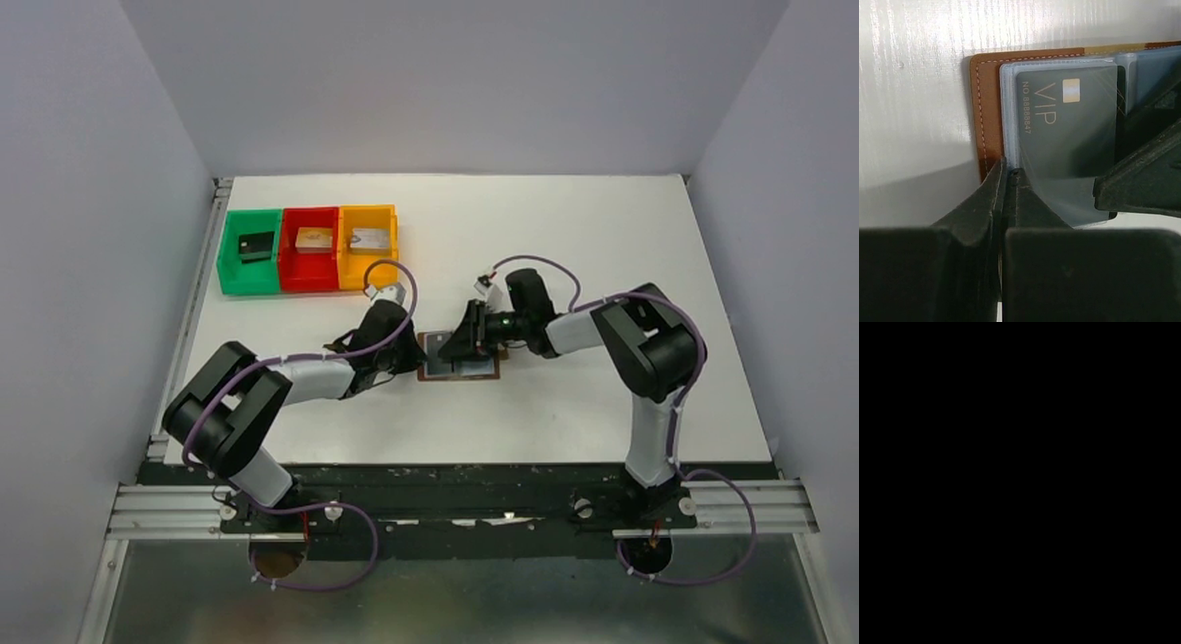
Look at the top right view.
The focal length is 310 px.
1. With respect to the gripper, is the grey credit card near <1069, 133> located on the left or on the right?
right
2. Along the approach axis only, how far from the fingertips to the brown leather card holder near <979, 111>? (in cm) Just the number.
1.8
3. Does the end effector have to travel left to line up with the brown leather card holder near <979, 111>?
yep
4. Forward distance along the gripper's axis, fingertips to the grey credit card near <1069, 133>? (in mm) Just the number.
18
